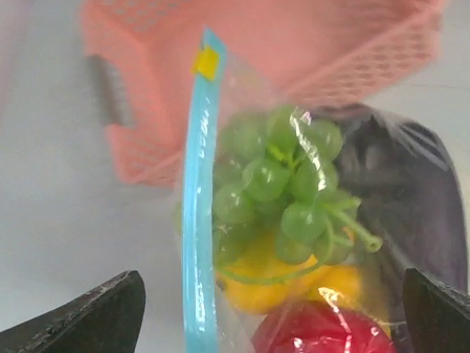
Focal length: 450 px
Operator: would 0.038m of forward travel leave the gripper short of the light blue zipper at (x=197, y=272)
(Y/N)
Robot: N.
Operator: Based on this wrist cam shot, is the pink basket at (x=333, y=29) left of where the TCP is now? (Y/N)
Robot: N.
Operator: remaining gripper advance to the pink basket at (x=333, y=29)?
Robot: 32.8cm.
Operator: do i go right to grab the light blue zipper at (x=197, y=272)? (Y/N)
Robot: N.
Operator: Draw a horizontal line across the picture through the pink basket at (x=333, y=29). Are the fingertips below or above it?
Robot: Below.
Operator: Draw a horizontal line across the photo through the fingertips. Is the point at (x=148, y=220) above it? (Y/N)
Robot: Y.
